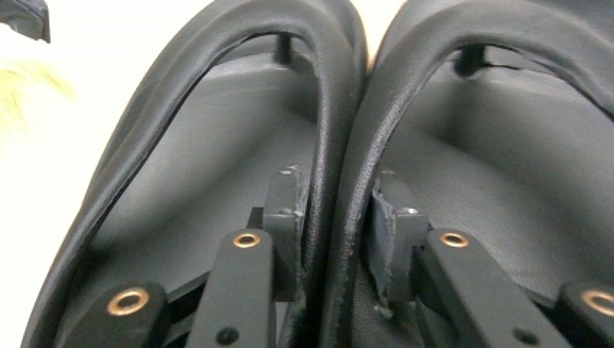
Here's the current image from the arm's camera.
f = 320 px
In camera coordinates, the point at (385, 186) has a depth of 8.4 centimetres.
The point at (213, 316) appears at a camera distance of 5.0 centimetres.
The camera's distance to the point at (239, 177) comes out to 14.7 centimetres.
